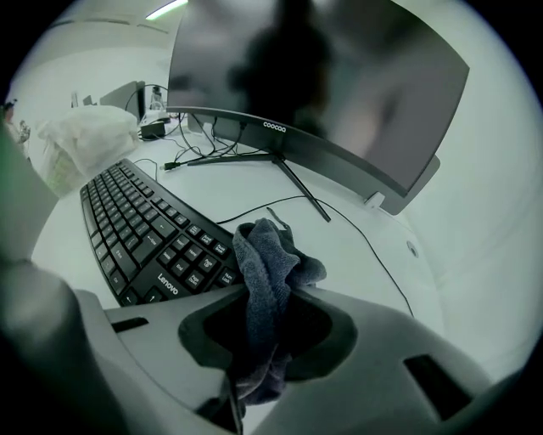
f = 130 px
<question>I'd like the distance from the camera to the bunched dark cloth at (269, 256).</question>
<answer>~10.0 centimeters</answer>
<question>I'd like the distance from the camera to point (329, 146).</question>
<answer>~20.0 centimeters</answer>
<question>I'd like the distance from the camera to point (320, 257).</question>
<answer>~17.8 centimeters</answer>
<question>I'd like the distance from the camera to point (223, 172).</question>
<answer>~25.3 centimeters</answer>
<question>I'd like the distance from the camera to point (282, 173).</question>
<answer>~30.3 centimeters</answer>
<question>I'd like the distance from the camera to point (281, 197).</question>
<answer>~24.2 centimeters</answer>
